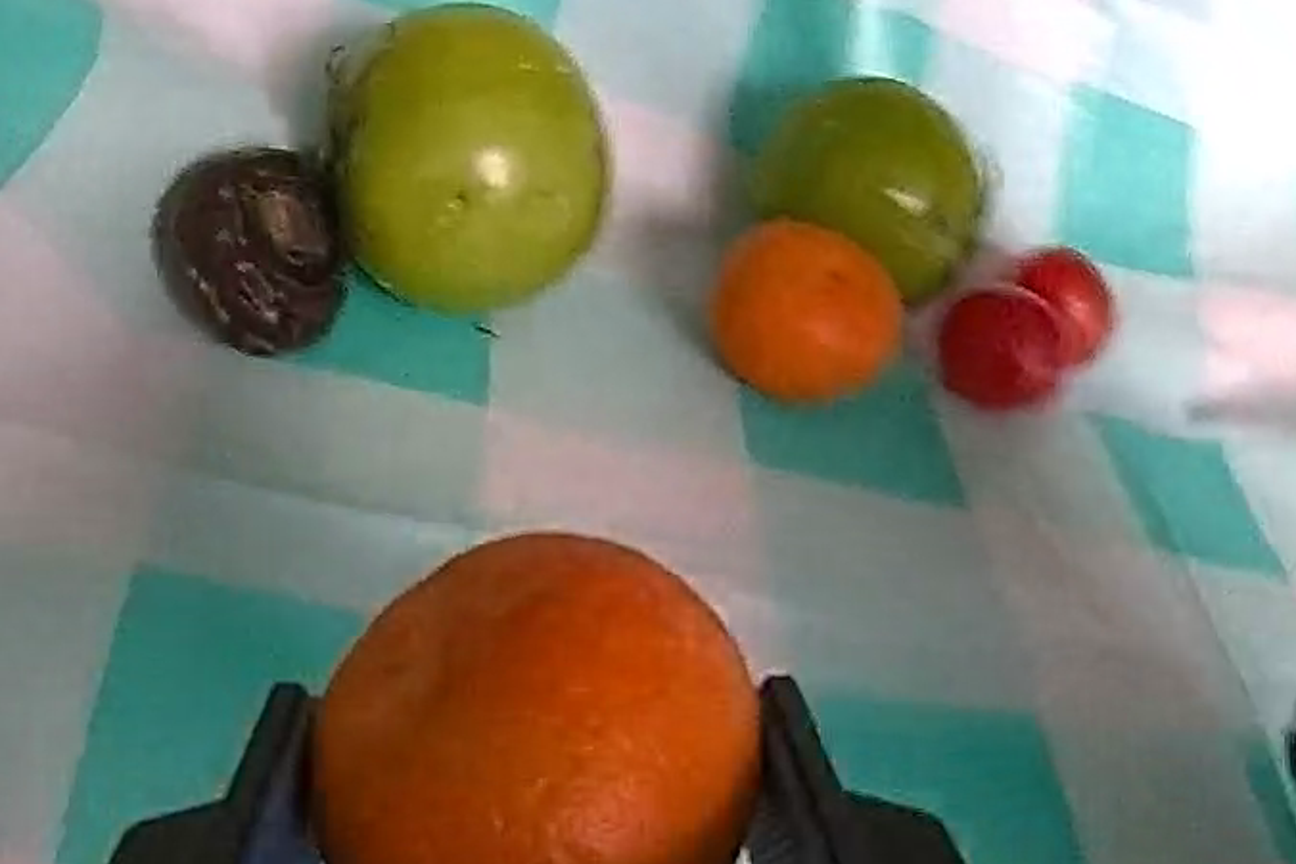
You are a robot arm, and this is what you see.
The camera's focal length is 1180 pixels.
Input: Perspective aside, which is larger in reality, the big green tomato seen at (464, 129) or the orange fruit seen at (539, 725)?
A: the orange fruit
B: the big green tomato
Output: B: the big green tomato
Input: Ignoring left and right, is the orange fruit seen at (539, 725) up or down from the big green tomato seen at (464, 129) in the picture?
A: down
B: up
Output: A: down
Input: If the robot picked up the orange fruit seen at (539, 725) and carried it to the big green tomato seen at (464, 129), would that object end up farther from the camera or closer to it than where it started?
A: farther
B: closer
Output: A: farther
